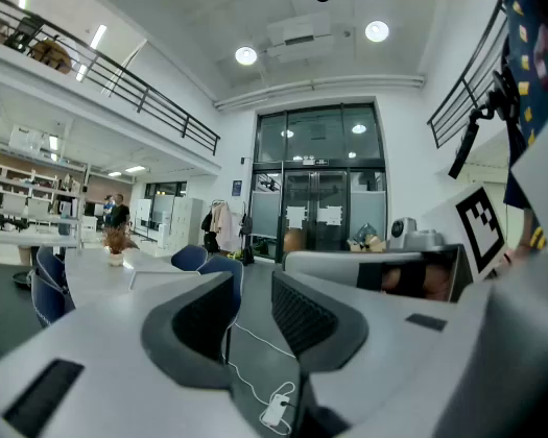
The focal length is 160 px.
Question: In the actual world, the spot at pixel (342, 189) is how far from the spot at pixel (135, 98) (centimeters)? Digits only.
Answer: 500.9

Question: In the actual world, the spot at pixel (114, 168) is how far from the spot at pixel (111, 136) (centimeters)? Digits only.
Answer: 251.9

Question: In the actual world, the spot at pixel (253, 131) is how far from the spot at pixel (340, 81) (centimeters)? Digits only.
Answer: 280.5

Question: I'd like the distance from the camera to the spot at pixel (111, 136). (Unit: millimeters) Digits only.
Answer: 2028

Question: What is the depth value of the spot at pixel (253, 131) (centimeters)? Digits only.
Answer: 419.0

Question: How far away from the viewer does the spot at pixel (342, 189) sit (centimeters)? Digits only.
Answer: 367.6

